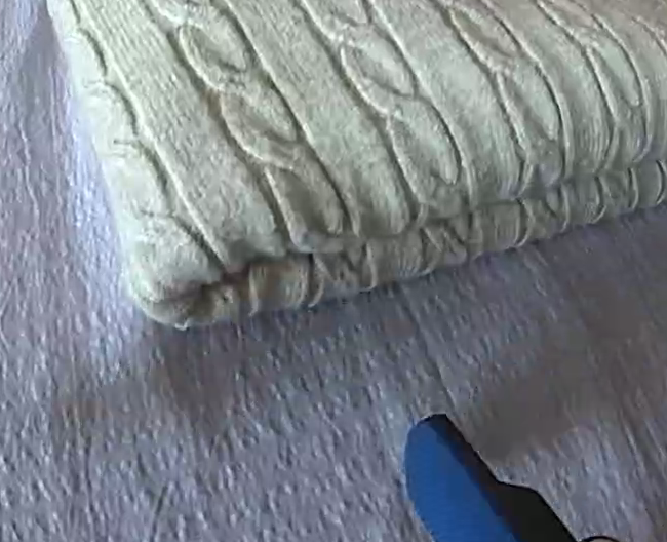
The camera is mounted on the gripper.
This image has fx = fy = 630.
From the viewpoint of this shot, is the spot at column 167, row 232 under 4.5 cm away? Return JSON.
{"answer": false}

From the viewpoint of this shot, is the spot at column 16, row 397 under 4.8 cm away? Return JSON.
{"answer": false}

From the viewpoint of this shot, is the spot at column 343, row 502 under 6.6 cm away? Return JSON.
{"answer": false}

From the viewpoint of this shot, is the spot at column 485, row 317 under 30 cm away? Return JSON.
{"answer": true}

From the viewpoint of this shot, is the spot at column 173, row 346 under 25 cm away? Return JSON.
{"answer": true}

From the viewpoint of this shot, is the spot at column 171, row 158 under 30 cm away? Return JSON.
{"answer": true}

